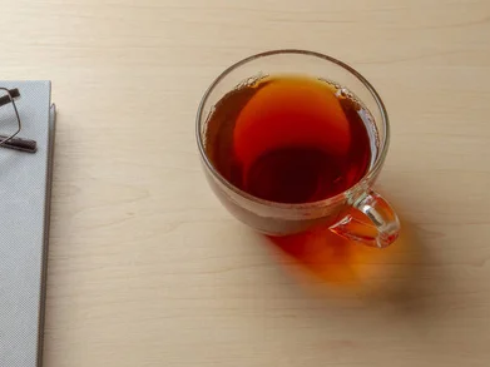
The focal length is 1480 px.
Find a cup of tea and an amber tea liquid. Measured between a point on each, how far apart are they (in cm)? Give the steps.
Cup of tea: at (297, 145), depth ≈ 69.3 cm
Amber tea liquid: at (291, 139), depth ≈ 69.4 cm
Gap in the image plane ≈ 0.4 cm
Depth gap = 69.4 - 69.3 = 0.1 cm
Distance = sqrt(gap in the image plane^2 + depth gap^2) = sqrt(0.4^2 + 0.1^2) = 0.4 cm
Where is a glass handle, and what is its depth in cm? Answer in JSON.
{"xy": [375, 224], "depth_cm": 66.8}
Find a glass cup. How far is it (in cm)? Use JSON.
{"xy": [310, 216], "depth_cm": 65.9}
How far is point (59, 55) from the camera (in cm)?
75.0
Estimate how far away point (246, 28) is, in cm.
75.5
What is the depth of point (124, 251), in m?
0.700
